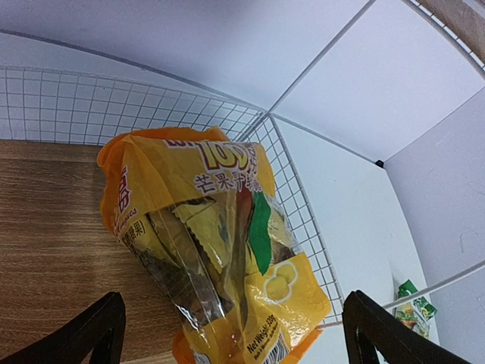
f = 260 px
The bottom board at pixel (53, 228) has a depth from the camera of 14.8 cm.
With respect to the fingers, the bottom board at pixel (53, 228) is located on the left.
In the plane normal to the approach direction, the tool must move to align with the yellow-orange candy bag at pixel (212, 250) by 1.0 cm to the left and 0.6 cm up.
